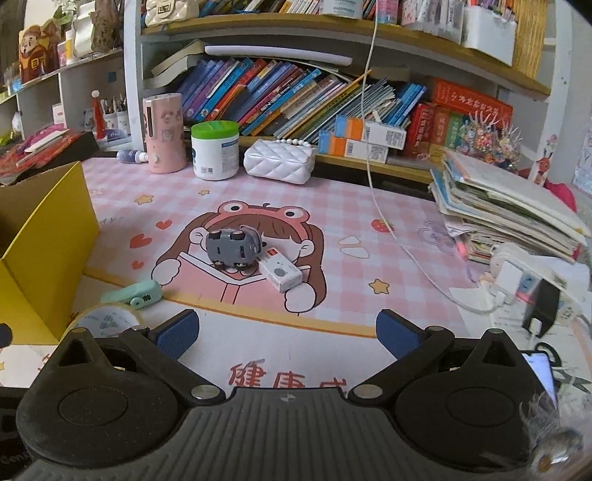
Going to the tape roll @ column 103, row 319 after the white quilted purse @ column 270, row 159, would the gripper head left or right?
Left.
If the tape roll @ column 103, row 319 and the white quilted purse @ column 270, row 159 were towed in a line straight toward the camera, would the white quilted purse @ column 270, row 159 be in front?
No.
Placing cropped thumbnails of the white quilted purse @ column 270, row 159 and the tape roll @ column 103, row 319 side by side in their original left-to-right order, which would be at the right end, the tape roll @ column 103, row 319 or the white quilted purse @ column 270, row 159?
The white quilted purse.
Suppose a depth sensor's output is colored so far things are bright and near things are dark. Which of the white quilted purse @ column 270, row 159 or the tape roll @ column 103, row 319 shows up brighter?
The white quilted purse.
